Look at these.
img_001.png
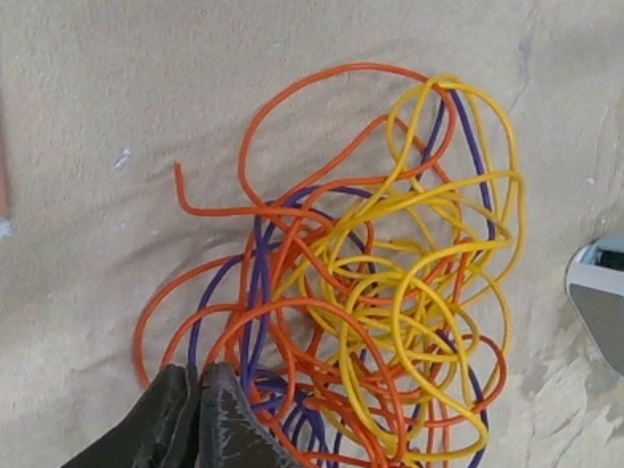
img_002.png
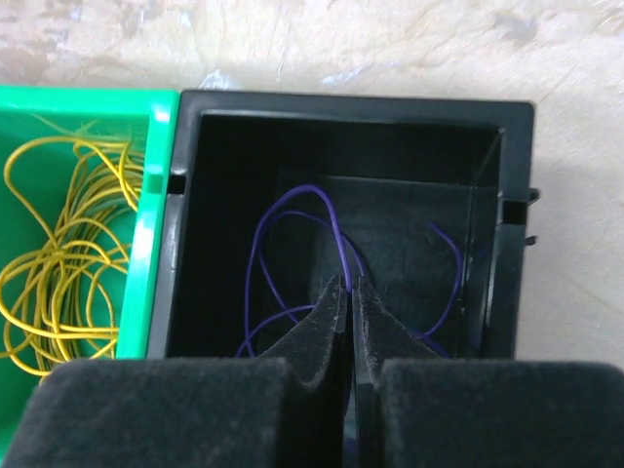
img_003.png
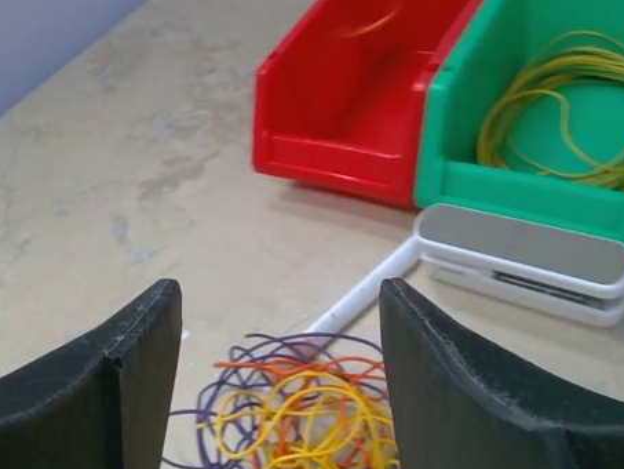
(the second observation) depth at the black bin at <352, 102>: 139 millimetres
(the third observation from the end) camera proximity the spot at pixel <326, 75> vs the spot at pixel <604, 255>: the spot at pixel <326, 75>
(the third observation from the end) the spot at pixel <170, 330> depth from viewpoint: 198 millimetres
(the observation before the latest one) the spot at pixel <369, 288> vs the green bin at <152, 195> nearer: the spot at pixel <369, 288>
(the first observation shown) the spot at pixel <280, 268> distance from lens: 191 millimetres
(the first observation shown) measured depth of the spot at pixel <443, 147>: 237 millimetres
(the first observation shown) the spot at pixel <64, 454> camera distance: 187 millimetres
